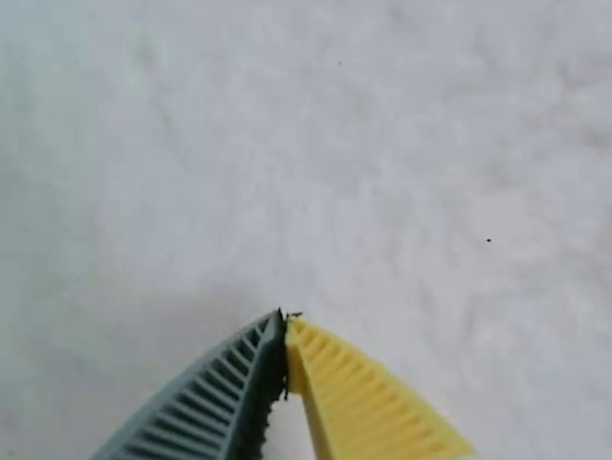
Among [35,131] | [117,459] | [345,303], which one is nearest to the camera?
[117,459]

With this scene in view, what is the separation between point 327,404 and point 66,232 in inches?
4.08

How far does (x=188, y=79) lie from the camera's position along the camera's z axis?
6.48 inches

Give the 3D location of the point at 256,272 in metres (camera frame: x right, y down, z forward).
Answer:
(-0.015, 0.013, 0.149)

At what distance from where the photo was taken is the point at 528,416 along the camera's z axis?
0.134m

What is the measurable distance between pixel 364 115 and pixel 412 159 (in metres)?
0.021

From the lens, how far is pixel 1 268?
0.155 metres

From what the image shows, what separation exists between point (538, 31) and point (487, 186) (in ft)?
0.181

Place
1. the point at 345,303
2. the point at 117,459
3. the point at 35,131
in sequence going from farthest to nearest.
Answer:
the point at 35,131 > the point at 345,303 > the point at 117,459

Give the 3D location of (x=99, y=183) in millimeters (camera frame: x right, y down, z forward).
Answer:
(-66, -15, 159)

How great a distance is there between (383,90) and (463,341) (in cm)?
8.1

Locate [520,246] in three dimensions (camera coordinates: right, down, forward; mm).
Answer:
(63, 5, 144)

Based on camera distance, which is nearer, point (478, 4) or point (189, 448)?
point (189, 448)

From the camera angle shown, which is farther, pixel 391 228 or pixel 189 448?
pixel 391 228

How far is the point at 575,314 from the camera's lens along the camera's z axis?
139 millimetres

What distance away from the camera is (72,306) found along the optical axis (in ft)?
0.494

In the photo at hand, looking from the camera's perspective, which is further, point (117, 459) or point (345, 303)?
point (345, 303)

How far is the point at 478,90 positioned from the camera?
0.512 feet

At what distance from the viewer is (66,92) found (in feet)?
0.548

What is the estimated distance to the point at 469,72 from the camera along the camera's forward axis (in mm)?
157

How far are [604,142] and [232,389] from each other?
13.0cm

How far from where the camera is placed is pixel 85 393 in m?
0.145
